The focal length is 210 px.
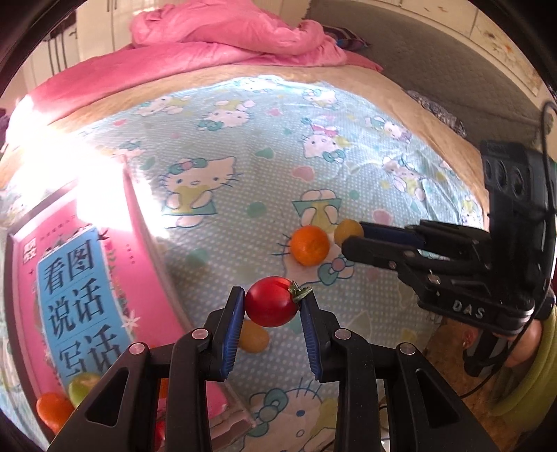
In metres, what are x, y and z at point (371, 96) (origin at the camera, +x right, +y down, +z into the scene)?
(0.318, -0.466, 0.540)

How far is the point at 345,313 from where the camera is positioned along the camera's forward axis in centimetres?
18.5

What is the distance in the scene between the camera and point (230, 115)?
1.070 ft

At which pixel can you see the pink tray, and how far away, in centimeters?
[115,313], 14.1 centimeters

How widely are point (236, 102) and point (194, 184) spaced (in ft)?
0.776

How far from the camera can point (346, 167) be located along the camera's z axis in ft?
0.962

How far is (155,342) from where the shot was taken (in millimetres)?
138

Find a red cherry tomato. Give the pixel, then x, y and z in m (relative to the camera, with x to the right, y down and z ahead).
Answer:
[271, 300], at (-0.002, 0.032, 0.108)

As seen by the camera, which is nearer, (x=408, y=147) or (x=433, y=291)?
(x=433, y=291)

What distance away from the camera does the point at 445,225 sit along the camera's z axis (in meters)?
0.149

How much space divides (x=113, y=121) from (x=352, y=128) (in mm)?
482

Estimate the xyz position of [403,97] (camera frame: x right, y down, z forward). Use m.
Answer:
(0.614, -0.668, 0.716)

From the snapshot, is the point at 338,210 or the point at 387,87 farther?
the point at 387,87

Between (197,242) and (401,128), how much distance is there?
1.729 feet

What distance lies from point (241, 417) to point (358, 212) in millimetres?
246

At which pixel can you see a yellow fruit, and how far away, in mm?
(253,335), 152 mm

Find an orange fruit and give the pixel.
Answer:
(54, 410)

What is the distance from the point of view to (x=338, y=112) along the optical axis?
40.0cm

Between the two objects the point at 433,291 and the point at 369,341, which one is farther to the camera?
the point at 369,341

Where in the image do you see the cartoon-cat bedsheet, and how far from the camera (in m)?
(243, 216), 0.222 m

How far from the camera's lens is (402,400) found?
0.144 feet

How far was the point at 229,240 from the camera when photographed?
20.4 centimetres
